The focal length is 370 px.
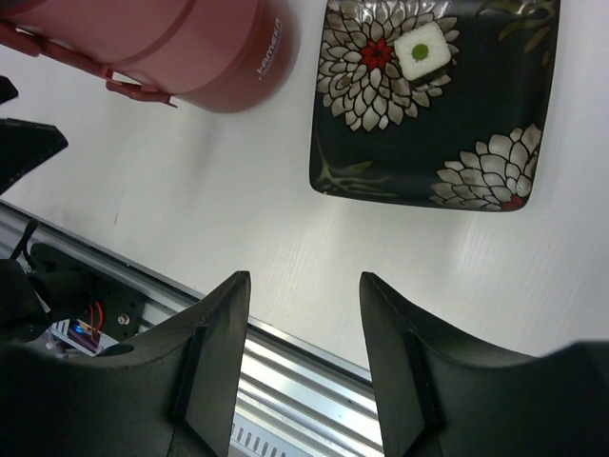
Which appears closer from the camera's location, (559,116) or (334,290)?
(559,116)

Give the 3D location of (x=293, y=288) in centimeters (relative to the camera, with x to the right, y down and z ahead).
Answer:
(-1.6, 5.8, 39.4)

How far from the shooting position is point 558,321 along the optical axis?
1.031ft

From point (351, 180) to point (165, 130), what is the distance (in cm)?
23.8

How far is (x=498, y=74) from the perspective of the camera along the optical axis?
1.012 feet

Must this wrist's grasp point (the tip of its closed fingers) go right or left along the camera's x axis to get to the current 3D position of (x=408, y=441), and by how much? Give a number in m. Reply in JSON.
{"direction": "right", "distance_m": 0.024}

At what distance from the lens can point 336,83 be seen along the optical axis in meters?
0.35

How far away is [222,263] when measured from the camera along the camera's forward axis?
42.2 cm

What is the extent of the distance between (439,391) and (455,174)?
0.963 feet

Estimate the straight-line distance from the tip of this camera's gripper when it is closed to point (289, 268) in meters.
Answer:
0.25

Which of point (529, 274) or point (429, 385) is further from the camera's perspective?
point (529, 274)

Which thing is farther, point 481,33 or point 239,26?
point 481,33

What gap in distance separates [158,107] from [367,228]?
0.29m

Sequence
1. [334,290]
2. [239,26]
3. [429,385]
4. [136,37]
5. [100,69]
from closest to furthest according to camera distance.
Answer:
[429,385]
[136,37]
[100,69]
[239,26]
[334,290]

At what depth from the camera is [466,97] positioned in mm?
321

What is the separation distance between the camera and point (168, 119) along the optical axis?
43.6cm

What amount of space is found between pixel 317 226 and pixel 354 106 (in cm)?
12.2

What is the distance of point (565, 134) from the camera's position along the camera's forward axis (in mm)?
306

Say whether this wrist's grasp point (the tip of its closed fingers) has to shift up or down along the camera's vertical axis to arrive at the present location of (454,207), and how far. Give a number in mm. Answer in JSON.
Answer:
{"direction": "up", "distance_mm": 41}

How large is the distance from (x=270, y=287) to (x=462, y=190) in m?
0.21

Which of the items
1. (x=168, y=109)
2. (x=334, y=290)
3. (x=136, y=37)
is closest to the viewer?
(x=136, y=37)

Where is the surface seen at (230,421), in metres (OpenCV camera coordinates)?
(-0.024, 0.059, 0.117)

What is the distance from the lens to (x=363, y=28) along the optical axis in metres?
0.34

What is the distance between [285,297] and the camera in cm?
39.7

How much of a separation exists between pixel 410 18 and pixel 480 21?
2.30 inches

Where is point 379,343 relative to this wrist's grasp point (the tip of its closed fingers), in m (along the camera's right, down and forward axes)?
(0.024, 0.015, -0.035)

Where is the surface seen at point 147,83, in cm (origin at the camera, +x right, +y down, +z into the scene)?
(-12.7, -11.8, 29.1)
